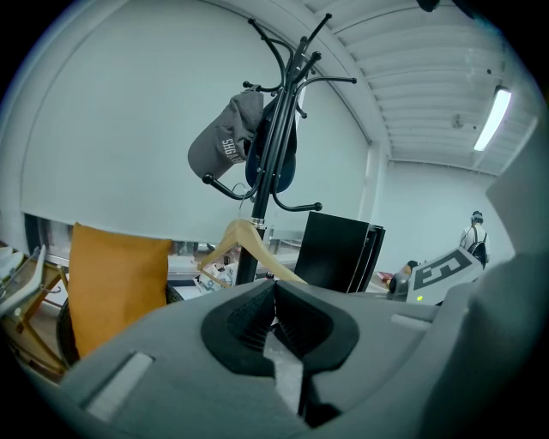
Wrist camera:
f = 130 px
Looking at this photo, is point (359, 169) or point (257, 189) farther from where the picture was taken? Point (359, 169) is the farther one.
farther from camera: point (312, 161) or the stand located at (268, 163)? Looks like point (312, 161).
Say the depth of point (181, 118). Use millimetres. Roughly 454 millimeters from the viewpoint.
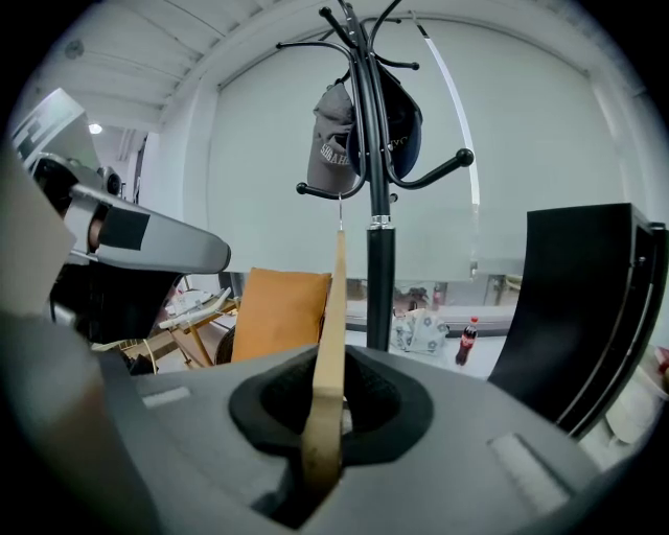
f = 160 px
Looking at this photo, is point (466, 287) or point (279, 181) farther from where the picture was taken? Point (466, 287) is the farther one.
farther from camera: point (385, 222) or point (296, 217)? Looks like point (296, 217).
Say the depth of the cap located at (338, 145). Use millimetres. Roughly 254 millimeters from the viewpoint.
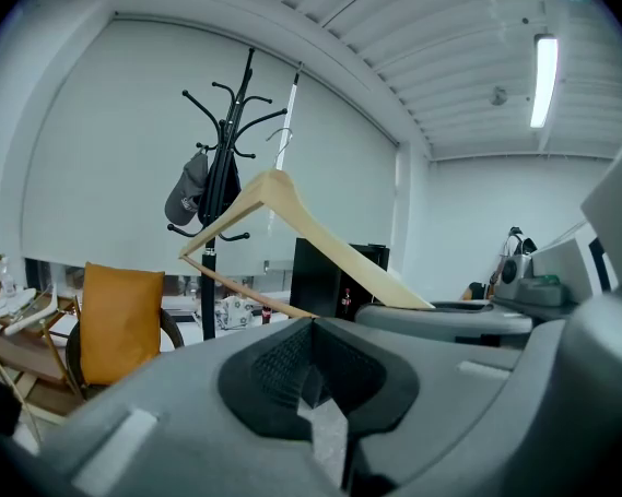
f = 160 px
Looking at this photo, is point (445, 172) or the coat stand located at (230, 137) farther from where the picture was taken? Point (445, 172) is the farther one.
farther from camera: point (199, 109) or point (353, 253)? Looks like point (199, 109).
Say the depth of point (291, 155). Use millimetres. Roughly 1139 millimeters from the viewpoint.
